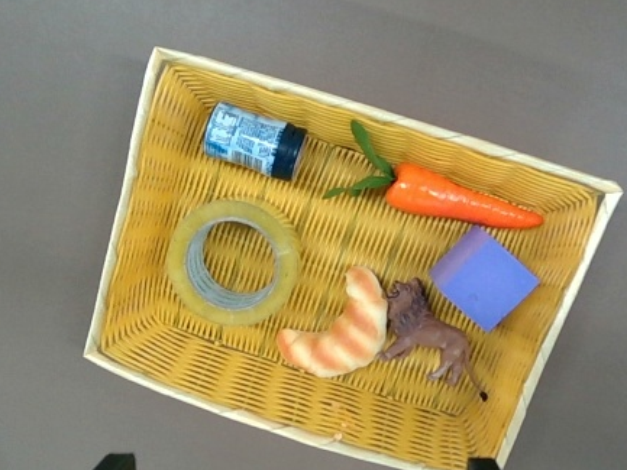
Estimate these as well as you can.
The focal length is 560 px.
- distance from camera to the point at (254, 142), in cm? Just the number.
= 46.5
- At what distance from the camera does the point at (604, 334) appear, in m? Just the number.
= 0.514
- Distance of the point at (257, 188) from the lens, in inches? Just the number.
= 20.6
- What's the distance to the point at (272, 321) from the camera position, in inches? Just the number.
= 21.3
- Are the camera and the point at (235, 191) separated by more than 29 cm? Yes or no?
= yes
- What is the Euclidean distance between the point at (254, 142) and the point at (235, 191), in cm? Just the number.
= 7.4
